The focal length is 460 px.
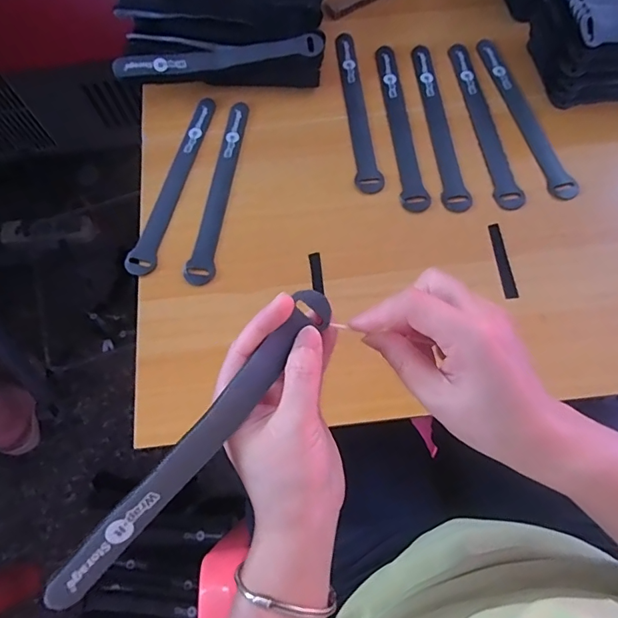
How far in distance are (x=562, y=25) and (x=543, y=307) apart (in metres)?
0.27

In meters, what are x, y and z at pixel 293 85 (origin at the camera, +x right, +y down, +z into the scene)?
(-0.017, -0.239, 0.488)

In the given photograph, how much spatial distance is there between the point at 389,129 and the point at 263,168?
13.4 cm

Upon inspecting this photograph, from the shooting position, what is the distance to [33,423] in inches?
31.49

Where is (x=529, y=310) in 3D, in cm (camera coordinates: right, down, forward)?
(18.6, 0.1, 38.4)

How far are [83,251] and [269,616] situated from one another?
39.21 inches

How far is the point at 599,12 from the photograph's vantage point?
0.40m

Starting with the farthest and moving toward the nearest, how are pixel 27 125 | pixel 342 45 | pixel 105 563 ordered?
1. pixel 27 125
2. pixel 342 45
3. pixel 105 563

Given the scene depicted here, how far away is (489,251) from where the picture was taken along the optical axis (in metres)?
0.40

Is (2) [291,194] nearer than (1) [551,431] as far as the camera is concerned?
No

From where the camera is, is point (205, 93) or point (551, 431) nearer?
point (551, 431)

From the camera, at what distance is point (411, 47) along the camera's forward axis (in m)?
0.50

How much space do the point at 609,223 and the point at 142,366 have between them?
17.11 inches

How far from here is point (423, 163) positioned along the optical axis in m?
0.44

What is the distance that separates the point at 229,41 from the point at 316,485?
46.9cm

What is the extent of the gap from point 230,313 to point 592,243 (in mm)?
331

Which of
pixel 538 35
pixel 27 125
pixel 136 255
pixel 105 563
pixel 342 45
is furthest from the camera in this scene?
pixel 27 125

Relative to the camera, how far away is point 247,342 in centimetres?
25.2

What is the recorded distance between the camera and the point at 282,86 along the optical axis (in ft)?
1.61

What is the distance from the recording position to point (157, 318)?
0.40 m

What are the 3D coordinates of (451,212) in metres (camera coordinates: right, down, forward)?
(0.131, -0.089, 0.419)

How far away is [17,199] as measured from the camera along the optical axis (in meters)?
1.22

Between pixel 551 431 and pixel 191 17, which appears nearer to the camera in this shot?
pixel 551 431
